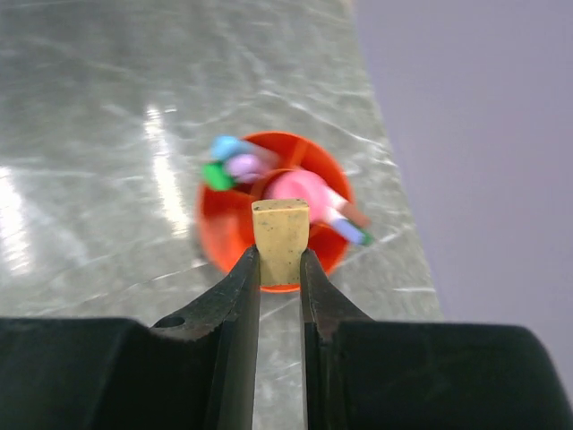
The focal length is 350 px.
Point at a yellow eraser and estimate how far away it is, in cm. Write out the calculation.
Location: (281, 221)
Edge pixels: (280, 200), (283, 284)
Size in pixels = sqrt((283 - 280)**2 + (284 - 200)**2) = 84 px
Physical size ~ 3.6 cm
Distance from the camera = focal length * physical size / size in pixels = 350 * 3.6 / 84 = 15.0 cm
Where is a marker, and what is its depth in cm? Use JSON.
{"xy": [226, 147], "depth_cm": 27.8}
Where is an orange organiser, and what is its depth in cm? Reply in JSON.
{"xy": [224, 217], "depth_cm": 37.1}
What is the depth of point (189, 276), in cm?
37.7
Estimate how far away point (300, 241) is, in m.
0.144
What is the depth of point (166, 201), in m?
0.381
